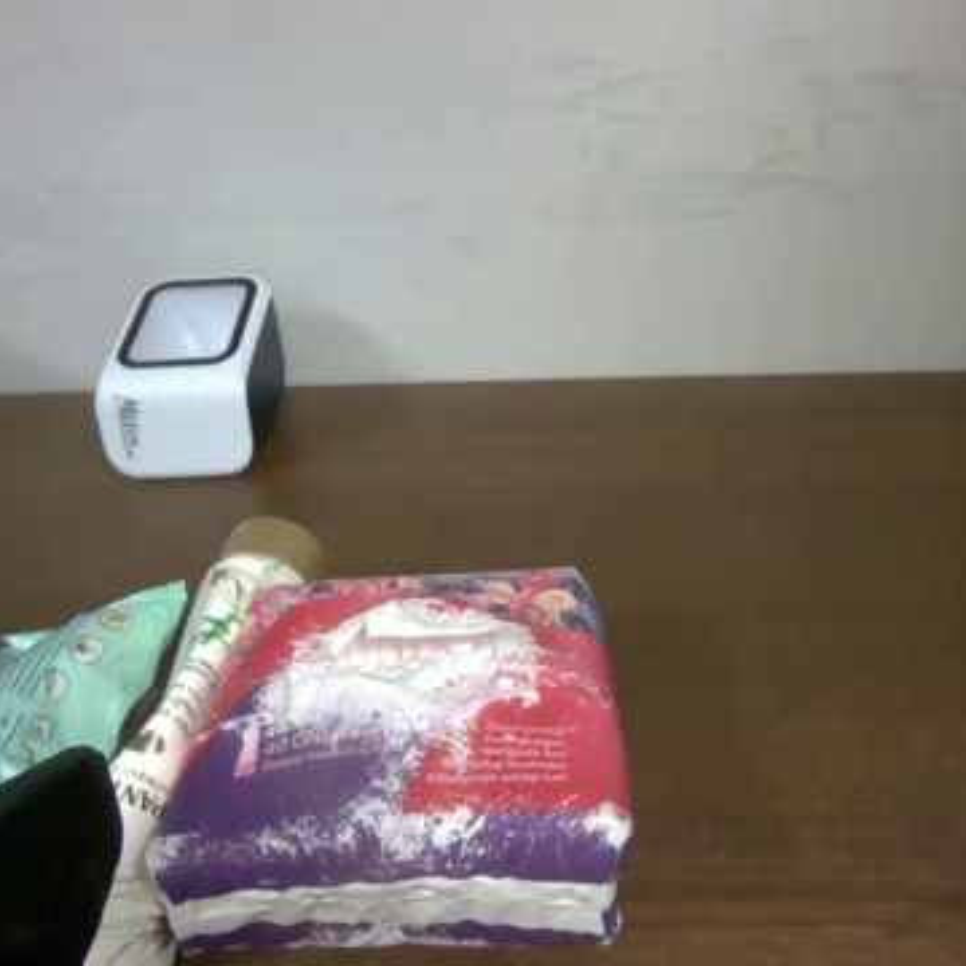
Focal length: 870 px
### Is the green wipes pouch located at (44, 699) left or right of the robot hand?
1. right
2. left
2.

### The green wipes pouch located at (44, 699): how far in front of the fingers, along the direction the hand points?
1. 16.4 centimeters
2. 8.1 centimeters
1.

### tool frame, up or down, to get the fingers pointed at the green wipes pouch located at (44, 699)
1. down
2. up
1.

